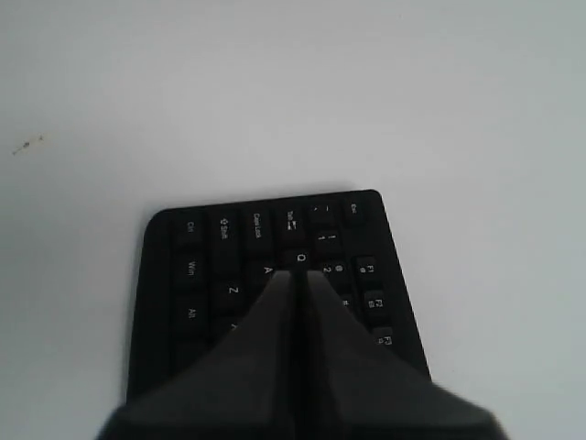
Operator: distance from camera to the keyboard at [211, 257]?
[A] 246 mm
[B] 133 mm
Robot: [A]
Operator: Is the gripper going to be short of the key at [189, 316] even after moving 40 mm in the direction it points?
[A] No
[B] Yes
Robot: [B]
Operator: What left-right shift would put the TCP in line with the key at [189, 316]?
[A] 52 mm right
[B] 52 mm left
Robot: [B]
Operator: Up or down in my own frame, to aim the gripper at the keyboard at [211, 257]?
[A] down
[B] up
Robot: [A]
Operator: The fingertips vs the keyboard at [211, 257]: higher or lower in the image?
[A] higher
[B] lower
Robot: [B]
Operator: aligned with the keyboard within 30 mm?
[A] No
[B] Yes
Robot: [A]
